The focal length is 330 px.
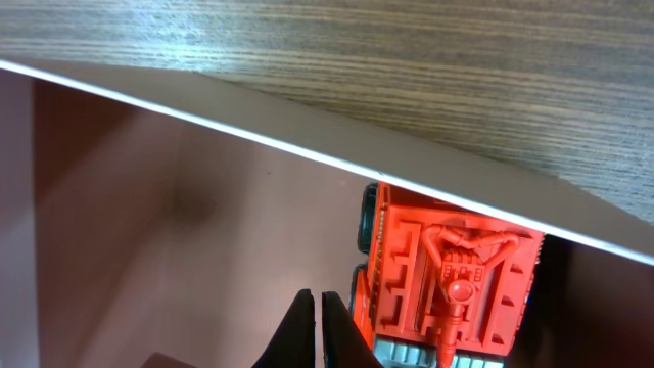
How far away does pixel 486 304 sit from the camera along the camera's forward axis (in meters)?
0.10

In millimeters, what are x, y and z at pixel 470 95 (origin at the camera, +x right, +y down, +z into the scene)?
(66, -39, 149)

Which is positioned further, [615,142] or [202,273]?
[202,273]

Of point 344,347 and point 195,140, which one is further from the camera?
point 195,140

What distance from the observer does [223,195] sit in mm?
184

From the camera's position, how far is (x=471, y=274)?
9.4cm

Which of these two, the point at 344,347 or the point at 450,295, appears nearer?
the point at 344,347

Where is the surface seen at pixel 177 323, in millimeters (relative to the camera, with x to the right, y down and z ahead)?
(-96, 92, 215)

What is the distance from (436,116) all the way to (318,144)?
9.8 cm

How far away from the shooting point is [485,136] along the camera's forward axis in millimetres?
152

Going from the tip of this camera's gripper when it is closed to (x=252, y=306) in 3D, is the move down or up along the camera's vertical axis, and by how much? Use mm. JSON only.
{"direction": "down", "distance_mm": 40}

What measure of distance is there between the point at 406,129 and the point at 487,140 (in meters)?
0.04

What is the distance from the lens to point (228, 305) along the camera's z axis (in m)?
0.20

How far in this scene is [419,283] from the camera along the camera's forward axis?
0.327ft

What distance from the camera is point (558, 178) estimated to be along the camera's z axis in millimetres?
147

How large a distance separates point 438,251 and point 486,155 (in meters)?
0.08

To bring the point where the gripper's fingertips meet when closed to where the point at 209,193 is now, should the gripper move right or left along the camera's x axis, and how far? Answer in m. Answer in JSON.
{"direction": "left", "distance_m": 0.064}

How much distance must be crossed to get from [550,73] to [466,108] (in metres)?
0.04

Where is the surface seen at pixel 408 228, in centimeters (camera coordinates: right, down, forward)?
(2.4, 1.3, 9.6)

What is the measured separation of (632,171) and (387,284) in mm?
130

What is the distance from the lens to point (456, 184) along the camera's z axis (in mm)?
74

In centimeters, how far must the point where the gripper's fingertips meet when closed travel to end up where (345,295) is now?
9.7

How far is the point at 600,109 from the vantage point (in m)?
0.14

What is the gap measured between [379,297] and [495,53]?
0.376 ft

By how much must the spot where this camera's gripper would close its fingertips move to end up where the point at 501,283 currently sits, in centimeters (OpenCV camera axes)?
(5.1, -0.6, 0.0)

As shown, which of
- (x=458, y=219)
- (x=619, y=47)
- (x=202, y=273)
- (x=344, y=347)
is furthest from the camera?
(x=202, y=273)

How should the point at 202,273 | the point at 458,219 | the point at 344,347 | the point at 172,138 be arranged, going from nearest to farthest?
the point at 344,347 < the point at 458,219 < the point at 172,138 < the point at 202,273
